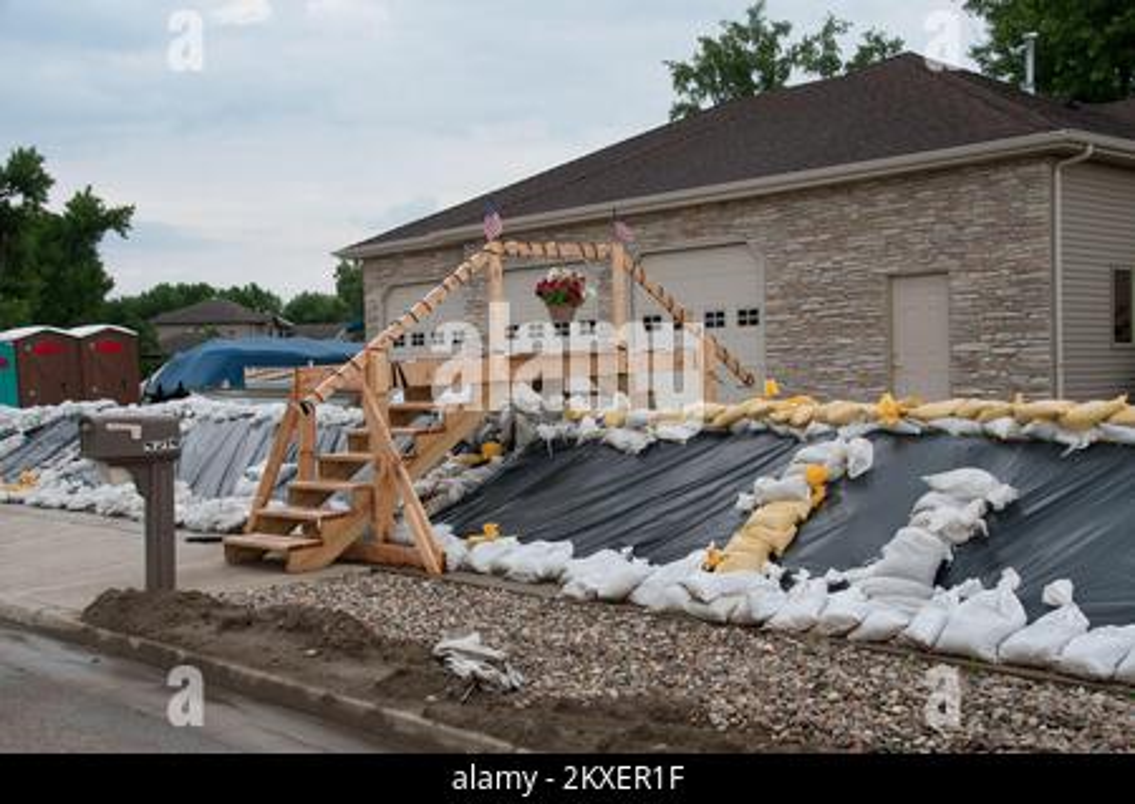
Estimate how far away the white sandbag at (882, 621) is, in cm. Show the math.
Opposite edges: (848, 636), (916, 607)
True size ≈ 39.2 cm
Size in pixels = √((916 - 848)² + (636 - 607)²) = 74 px
Focal length ≈ 1300 px
Distance from the camera = focal length · true size / size in pixels = 1300 · 39.2 / 74 = 688.6 cm
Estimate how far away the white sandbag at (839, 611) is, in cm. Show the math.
Opposite edges: (816, 632), (866, 597)
True size ≈ 33.8 cm
Size in pixels = √((866 - 816)² + (632 - 597)²) = 61 px
Distance from the camera = focal length · true size / size in pixels = 1300 · 33.8 / 61 = 720.3 cm
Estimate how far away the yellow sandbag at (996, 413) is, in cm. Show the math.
Opposite edges: (975, 419), (1012, 410)
True size ≈ 24.9 cm
Size in pixels = √((1012 - 975)² + (419 - 410)²) = 38 px
Distance from the camera = focal length · true size / size in pixels = 1300 · 24.9 / 38 = 851.8 cm
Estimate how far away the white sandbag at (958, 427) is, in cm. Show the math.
Opposite edges: (928, 425), (982, 428)
True size ≈ 35.9 cm
Size in pixels = √((982 - 928)² + (428 - 425)²) = 54 px
Distance from the camera = focal length · true size / size in pixels = 1300 · 35.9 / 54 = 864.3 cm
